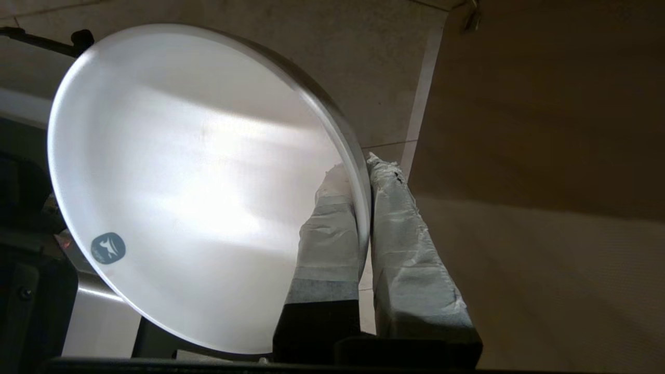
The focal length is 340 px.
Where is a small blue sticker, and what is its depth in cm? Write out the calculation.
Location: (107, 248)
Edge pixels: (102, 235), (113, 261)
Apparent size = √((113 - 102)² + (261 - 235)²) = 28 px
Actual size ≈ 1.1 cm
Distance from the camera = focal length × actual size / apparent size = 340 × 1.1 / 28 = 13.4 cm
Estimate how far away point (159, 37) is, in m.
0.095
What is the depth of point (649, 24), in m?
0.177
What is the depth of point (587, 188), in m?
0.199
